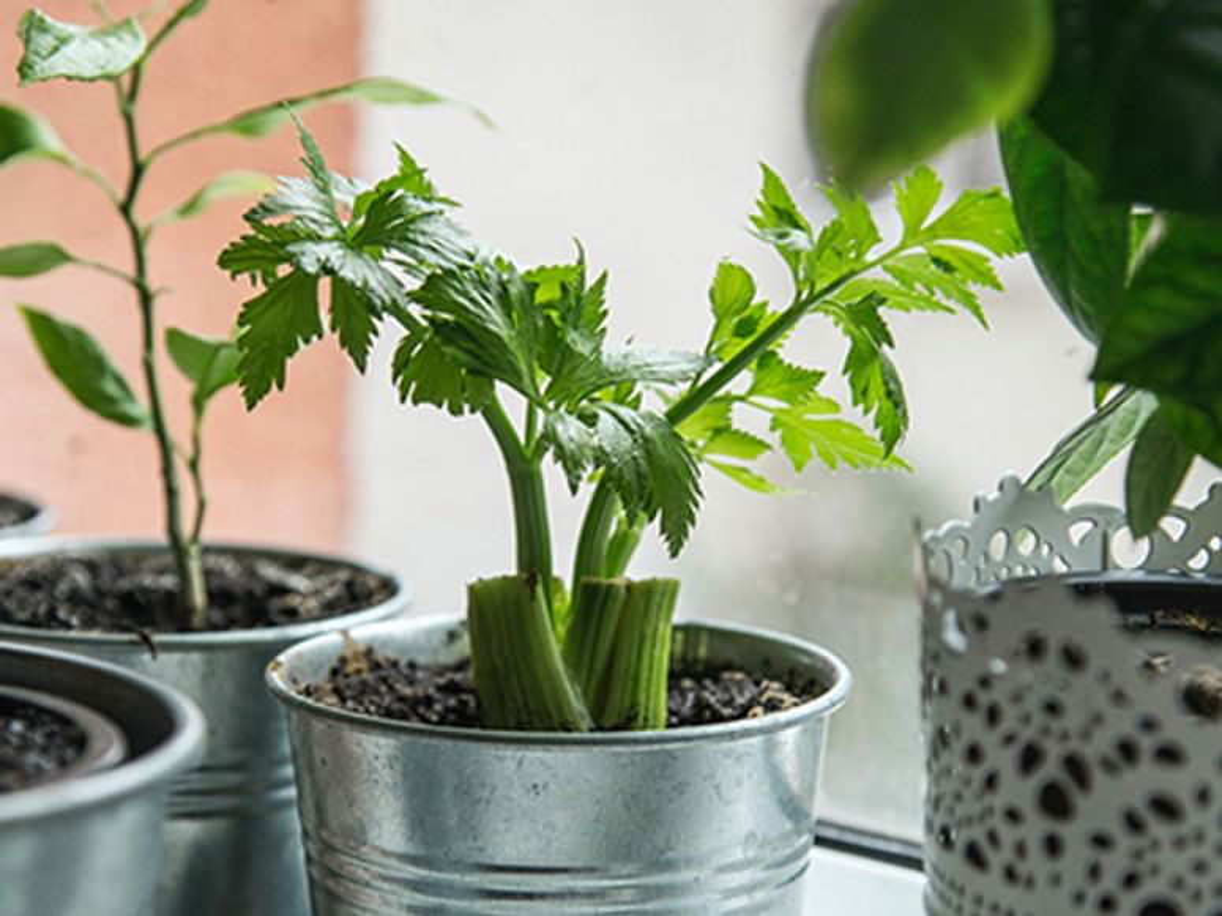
The real-world distance between the potted plant at column 593, row 653 and the celery plant at column 599, row 394 is approximately 0.06 m.
The galvanized bucket at column 557, row 798 and the plant stem at column 153, row 387 sit about 0.21 m from each other.
The image puts the metal pot rim at column 568, row 738 at a depth of 0.59 m.
Depth-wise, of the plant stem at column 153, row 387 and the galvanized bucket at column 557, row 798, the nearer is the galvanized bucket.
